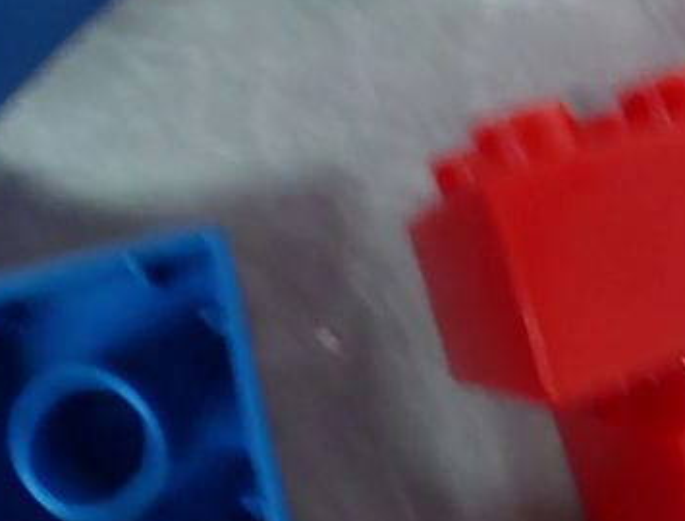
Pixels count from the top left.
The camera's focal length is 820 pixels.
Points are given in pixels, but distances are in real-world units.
distance from the spot at pixel (363, 469) to the spot at pixel (274, 274) is roughly 0.9 in
From the look of it, the spot at pixel (363, 469) is 3.5 in from the camera.
From the spot at pixel (74, 359) to the spot at pixel (500, 423) it is 1.9 in.
The spot at pixel (274, 274) lies at roughly 3.6 in from the camera.
